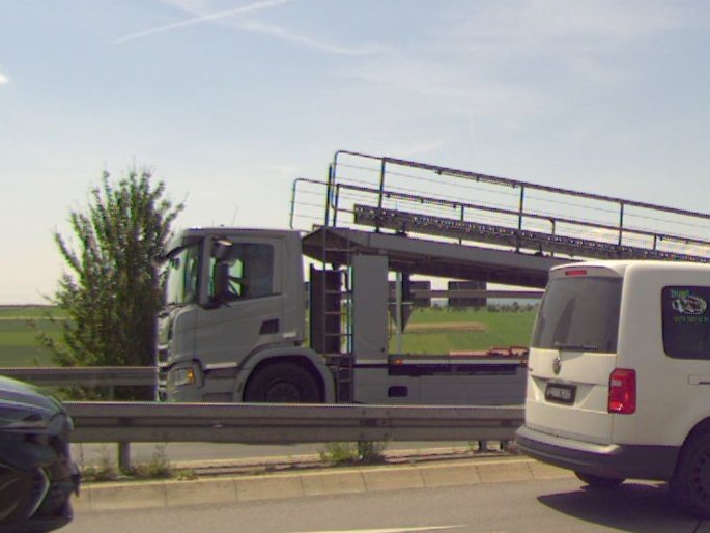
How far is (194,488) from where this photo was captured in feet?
26.8

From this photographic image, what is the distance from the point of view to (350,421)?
30.4 ft

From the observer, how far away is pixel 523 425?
318 inches

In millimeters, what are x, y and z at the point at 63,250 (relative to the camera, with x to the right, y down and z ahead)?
(-6497, -335, 26082)

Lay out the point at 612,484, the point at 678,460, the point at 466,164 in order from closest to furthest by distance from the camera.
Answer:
1. the point at 678,460
2. the point at 612,484
3. the point at 466,164

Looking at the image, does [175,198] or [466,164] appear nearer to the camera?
[466,164]

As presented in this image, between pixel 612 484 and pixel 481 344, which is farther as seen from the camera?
pixel 481 344

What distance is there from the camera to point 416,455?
9.05 m

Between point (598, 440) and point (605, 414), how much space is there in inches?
7.5

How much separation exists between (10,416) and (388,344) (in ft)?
30.5

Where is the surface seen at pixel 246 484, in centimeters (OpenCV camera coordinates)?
(-81, 163, 830)

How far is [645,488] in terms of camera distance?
7864 millimetres

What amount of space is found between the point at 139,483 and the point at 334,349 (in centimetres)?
732

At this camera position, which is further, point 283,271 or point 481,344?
point 283,271

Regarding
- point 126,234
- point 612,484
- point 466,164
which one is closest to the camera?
point 612,484

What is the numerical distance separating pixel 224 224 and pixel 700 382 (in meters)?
8.78

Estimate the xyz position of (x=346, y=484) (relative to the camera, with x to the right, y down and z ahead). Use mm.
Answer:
(-57, 1700, 8497)

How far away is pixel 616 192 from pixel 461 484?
9139mm

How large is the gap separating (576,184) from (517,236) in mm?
1297

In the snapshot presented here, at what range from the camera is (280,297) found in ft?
48.0

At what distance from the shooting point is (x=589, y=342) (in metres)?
7.03

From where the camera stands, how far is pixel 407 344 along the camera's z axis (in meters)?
15.0

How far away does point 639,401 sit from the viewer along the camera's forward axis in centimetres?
691
